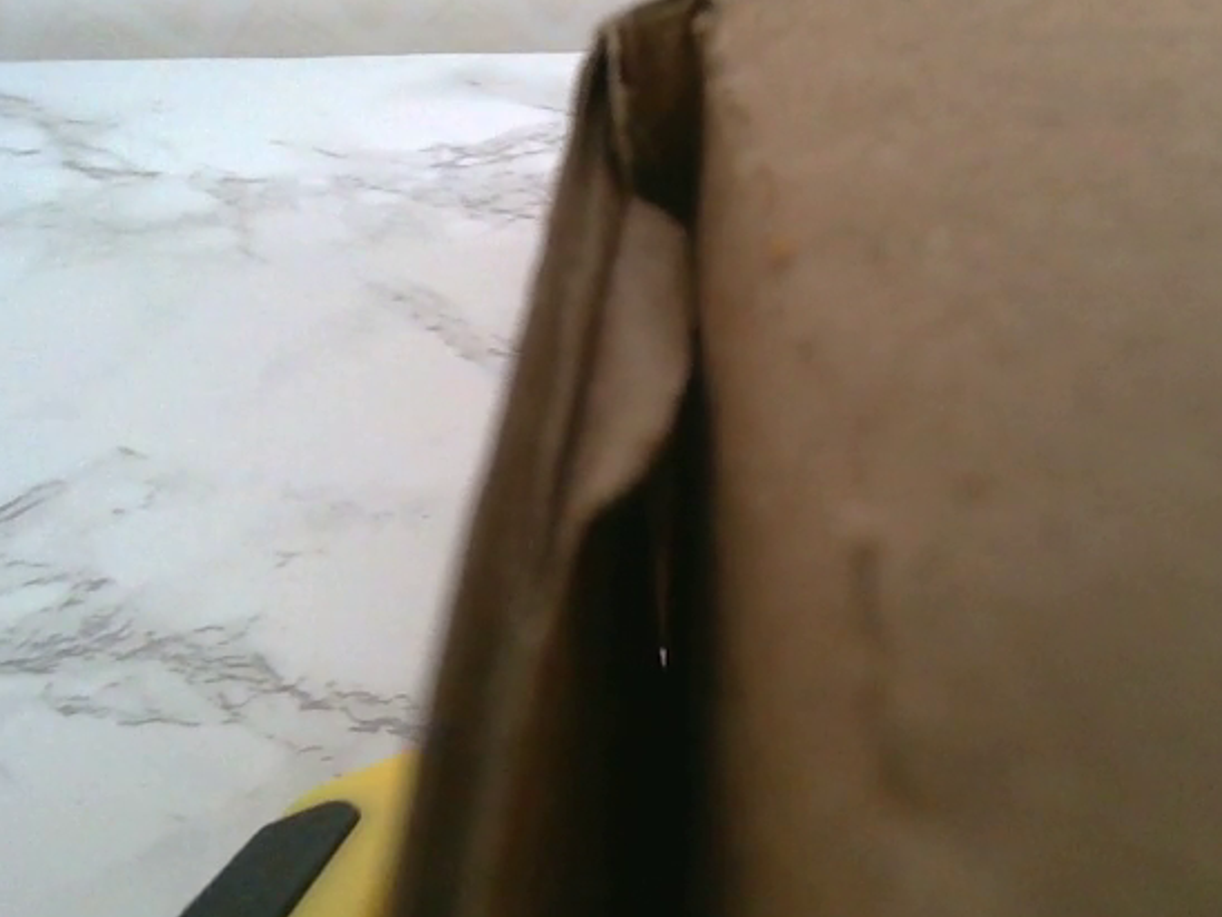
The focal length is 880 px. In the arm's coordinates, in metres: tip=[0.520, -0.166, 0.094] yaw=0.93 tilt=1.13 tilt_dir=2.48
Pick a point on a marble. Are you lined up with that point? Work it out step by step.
Marble: at (253, 266)
Spot straight below the gripper: (670, 858)
Gap right in the picture: about -0.120 m
Gap up in the picture: about 0.146 m
Picture right, in the arm's axes = (cos(yaw), sin(yaw)) = (cos(0.93), sin(0.93)) = (0.598, 0.802)
Picture up, in the arm's axes = (-sin(yaw), cos(yaw)) = (-0.802, 0.598)
Move = gap right * picture right + gap up * picture up = -0.120 * (0.598, 0.802) + 0.146 * (-0.802, 0.598) = (-0.189, -0.009) m
Goal = tip + move = (0.520, -0.166) + (-0.189, -0.009) = (0.331, -0.175) m
Length of the move = sqrt((-0.189)^2 + (-0.009)^2) = 0.189 m
Lined up (within 0.02 m)? 0.189 >= 0.02, so no
